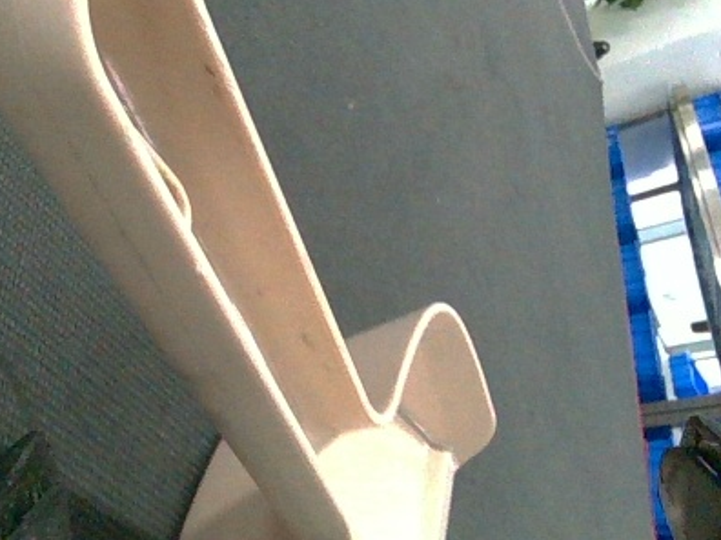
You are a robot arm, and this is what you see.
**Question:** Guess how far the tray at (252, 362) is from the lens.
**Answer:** It's about 10.2 centimetres away.

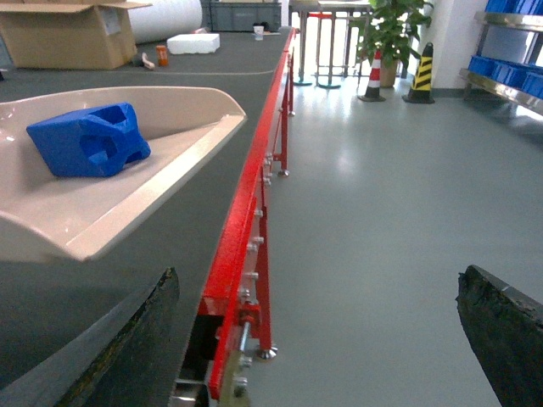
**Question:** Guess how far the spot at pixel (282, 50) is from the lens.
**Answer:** It's about 201.0 centimetres away.

